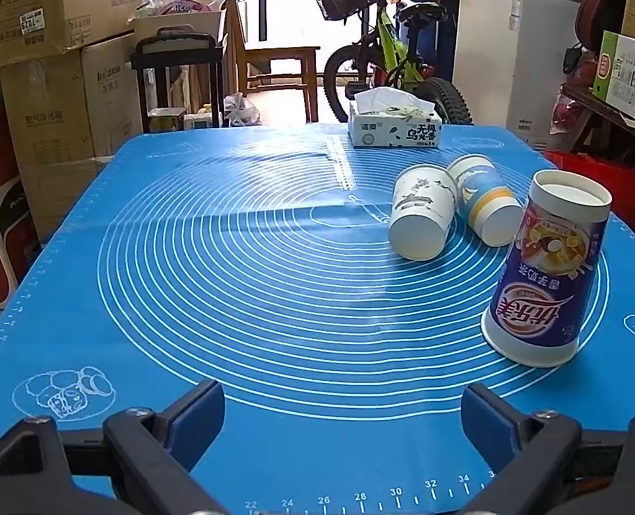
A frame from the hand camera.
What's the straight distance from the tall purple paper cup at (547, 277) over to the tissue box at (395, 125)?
~43 centimeters

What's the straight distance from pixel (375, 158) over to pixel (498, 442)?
~55 centimeters

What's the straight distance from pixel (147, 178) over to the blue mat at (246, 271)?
~27 centimeters

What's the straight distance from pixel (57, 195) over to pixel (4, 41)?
~39 centimeters

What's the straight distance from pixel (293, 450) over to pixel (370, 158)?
~46 centimeters

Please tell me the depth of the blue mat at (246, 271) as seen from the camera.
~39 centimeters

